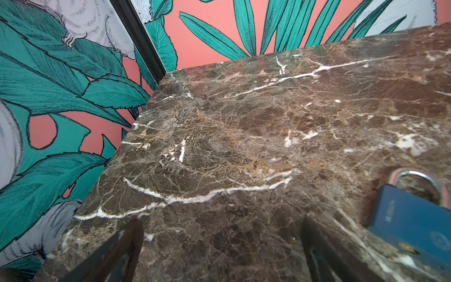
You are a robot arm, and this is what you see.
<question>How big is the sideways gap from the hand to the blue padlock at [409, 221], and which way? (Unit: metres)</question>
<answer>Maybe 0.143 m right.</answer>
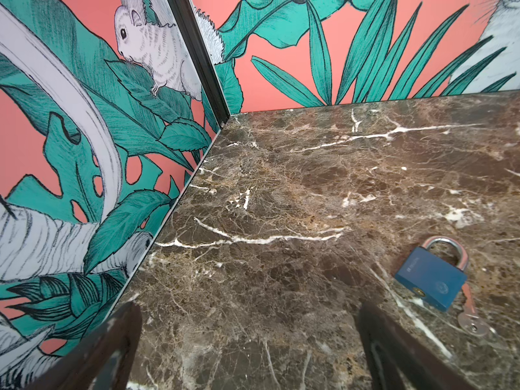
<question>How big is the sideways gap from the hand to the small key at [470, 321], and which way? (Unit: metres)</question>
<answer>Maybe 0.197 m right.</answer>
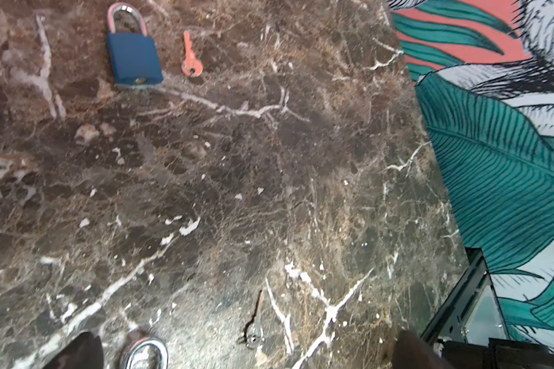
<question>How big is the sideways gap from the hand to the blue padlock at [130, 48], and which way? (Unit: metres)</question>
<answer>Maybe 0.087 m left.</answer>
